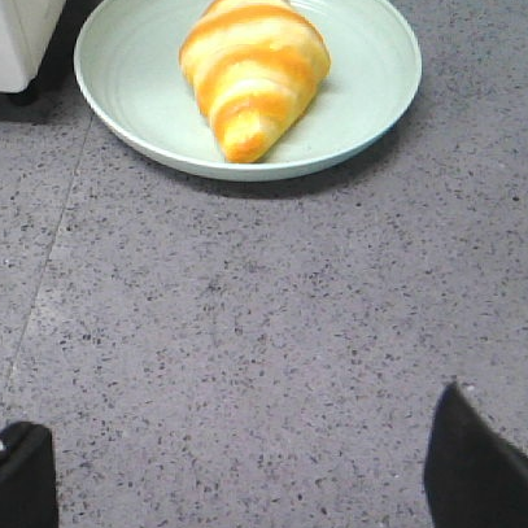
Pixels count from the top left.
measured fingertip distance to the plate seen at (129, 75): 31.9 cm
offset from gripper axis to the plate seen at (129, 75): left 6.3 cm / up 5.5 cm
